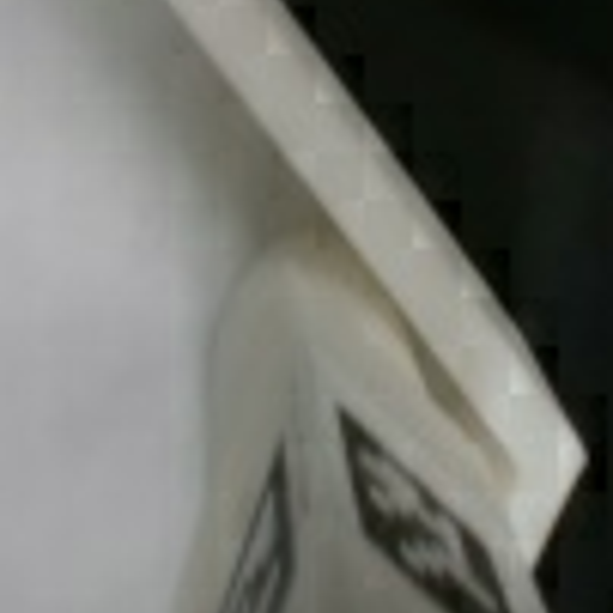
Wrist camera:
Query: Point (154, 294) vs point (294, 573), which is nearer the lens?
Result: Looks like point (294, 573).
Query: What's the camera depth reading for point (579, 94)? In cm, please. A rough figure will do.
Result: It's roughly 15cm from the lens.
Query: Compute the depth of point (336, 51) in camera coordinates. In cm, please. A rough figure will do.
Result: Looks like 15cm.
Query: What is the true 3D distance from point (403, 160) to point (33, 609)? In cm, please. A rough figure will do.
Result: Roughly 7cm.
Query: Looking at this photo, what's the depth of point (403, 160)? In cm, please. A rough figure will do.
Result: I'd estimate 15cm.
Query: depth of point (27, 306)
In cm, please. A rough figure will do.
Result: That's 15cm.
Query: For this image, determine the depth of point (33, 609). In cm, please. A rough figure will do.
Result: Depth: 15cm.
Query: Kindly provide the distance between point (154, 294) and point (579, 94). In cm, please. A rough figure will do.
Result: Roughly 7cm.
